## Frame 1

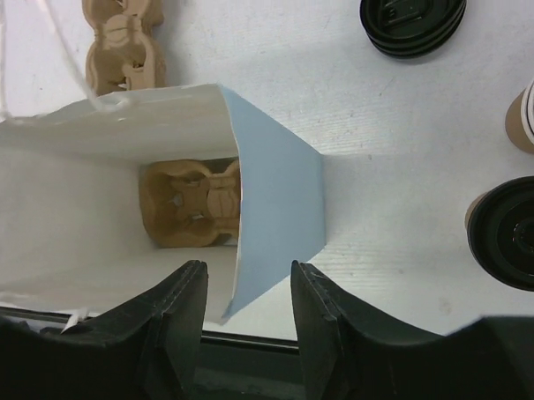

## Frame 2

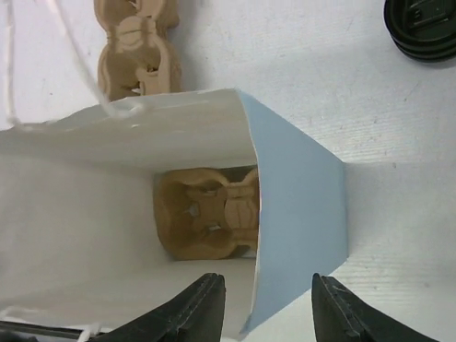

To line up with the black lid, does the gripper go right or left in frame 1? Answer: Right
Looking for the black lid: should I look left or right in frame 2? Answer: Right
